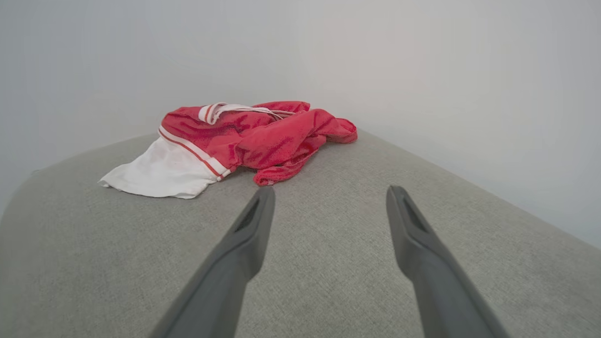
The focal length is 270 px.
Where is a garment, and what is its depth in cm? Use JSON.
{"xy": [220, 137], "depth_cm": 36.7}
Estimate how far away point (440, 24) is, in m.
0.469
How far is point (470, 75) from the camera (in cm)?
45.6
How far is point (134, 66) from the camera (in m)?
0.757
